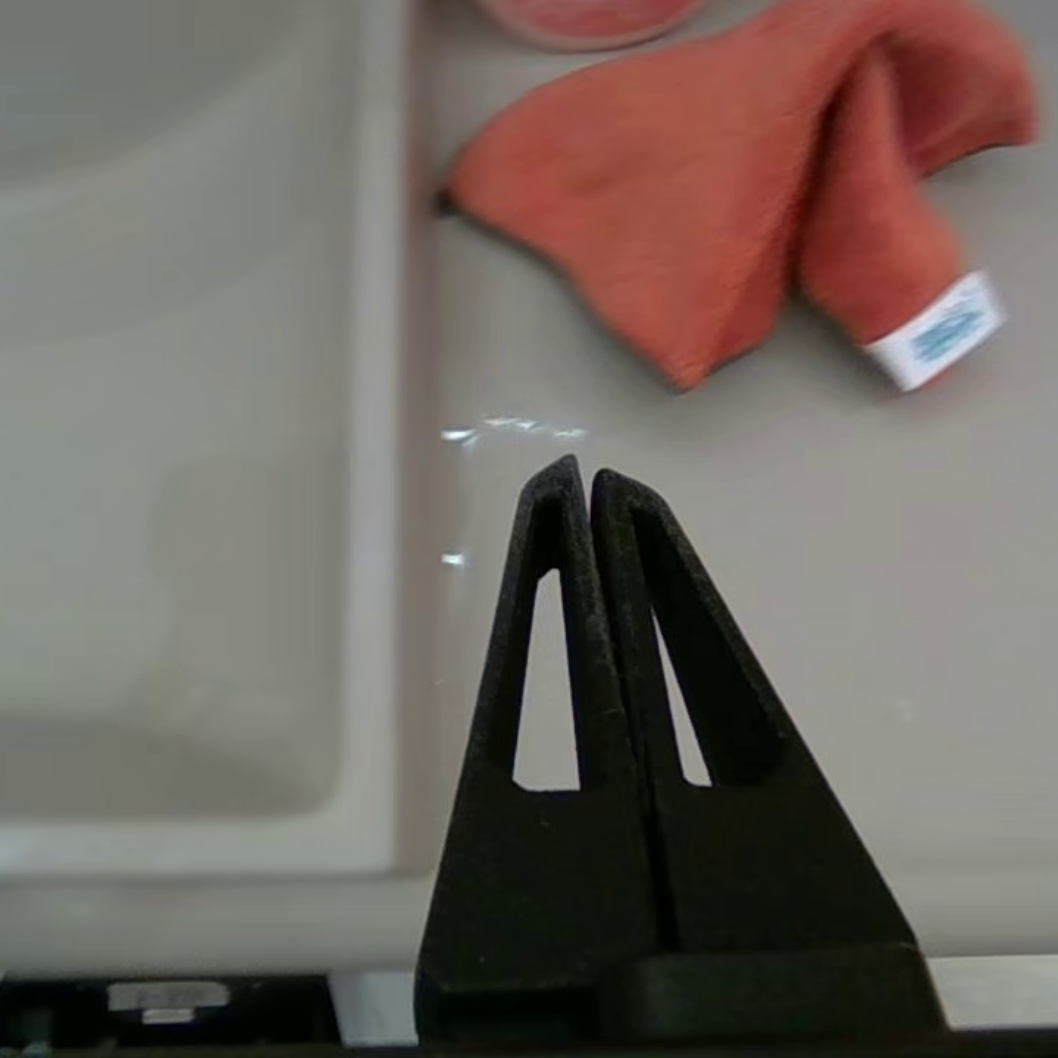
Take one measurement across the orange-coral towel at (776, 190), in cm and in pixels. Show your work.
Physical span ≈ 16.5 cm
Opposite edges: (554, 268), (1036, 101)
Span in the image = √((1036 - 554)² + (268 - 101)²) = 510 px
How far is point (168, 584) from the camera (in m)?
0.371
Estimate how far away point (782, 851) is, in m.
0.075
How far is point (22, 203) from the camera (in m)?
0.430
